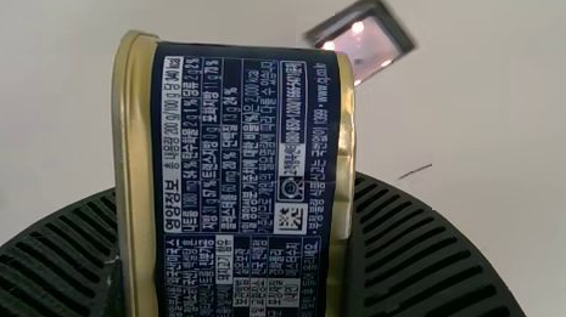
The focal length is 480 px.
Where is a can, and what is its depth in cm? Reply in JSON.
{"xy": [234, 136], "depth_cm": 9.5}
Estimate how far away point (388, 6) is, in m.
0.339
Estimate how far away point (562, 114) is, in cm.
32.4
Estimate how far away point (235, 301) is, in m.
0.102
